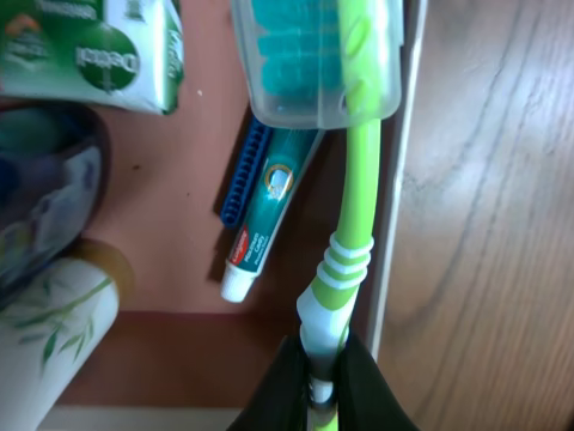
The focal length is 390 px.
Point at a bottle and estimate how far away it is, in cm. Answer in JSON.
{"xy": [4, 369], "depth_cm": 13.5}
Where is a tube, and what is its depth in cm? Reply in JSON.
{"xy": [293, 145], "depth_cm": 20.0}
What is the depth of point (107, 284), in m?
0.20
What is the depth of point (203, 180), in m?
0.22
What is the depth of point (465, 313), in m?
0.27
